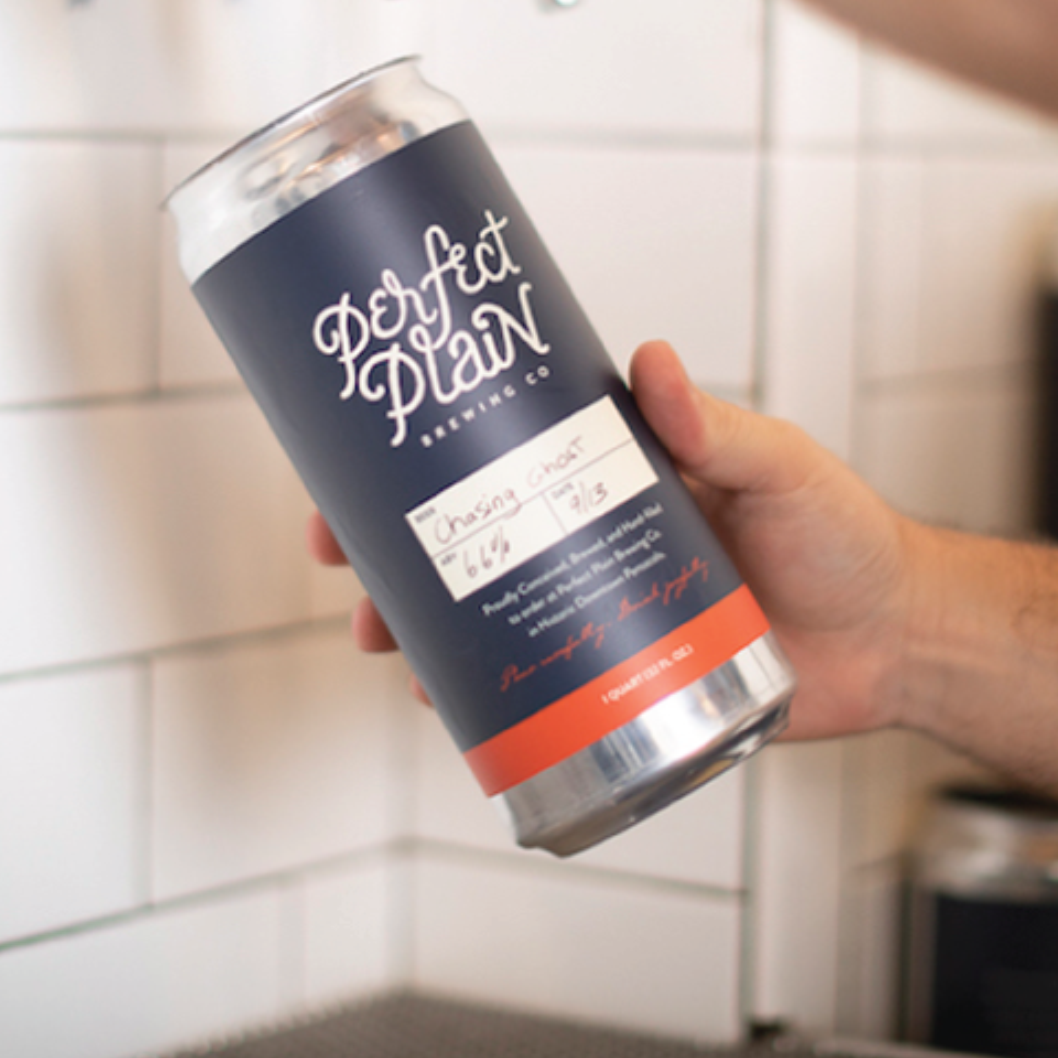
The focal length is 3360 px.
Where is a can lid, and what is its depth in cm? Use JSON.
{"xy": [303, 159], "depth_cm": 80.2}
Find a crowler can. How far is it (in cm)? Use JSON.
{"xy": [477, 459], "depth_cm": 79.9}
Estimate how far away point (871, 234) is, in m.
1.15
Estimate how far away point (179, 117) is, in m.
1.05
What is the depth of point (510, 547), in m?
0.80
